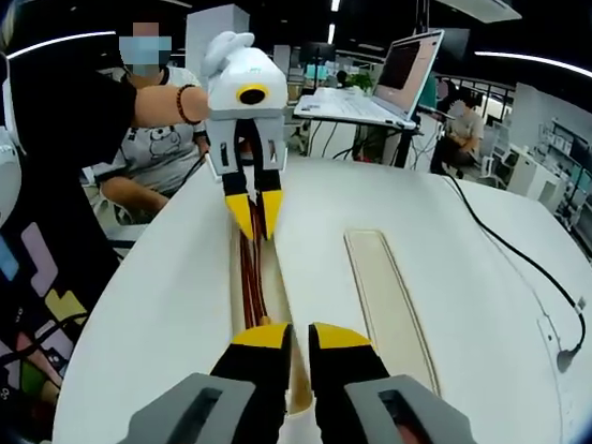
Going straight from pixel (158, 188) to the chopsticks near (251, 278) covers 597 mm.
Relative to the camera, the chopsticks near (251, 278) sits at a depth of 218 mm.
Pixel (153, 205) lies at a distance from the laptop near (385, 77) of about 770 mm.
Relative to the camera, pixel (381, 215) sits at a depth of 335 mm.
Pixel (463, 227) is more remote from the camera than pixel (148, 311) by 144 mm.
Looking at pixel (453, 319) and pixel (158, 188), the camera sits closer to pixel (453, 319).
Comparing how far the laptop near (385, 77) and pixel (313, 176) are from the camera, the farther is the laptop near (385, 77).
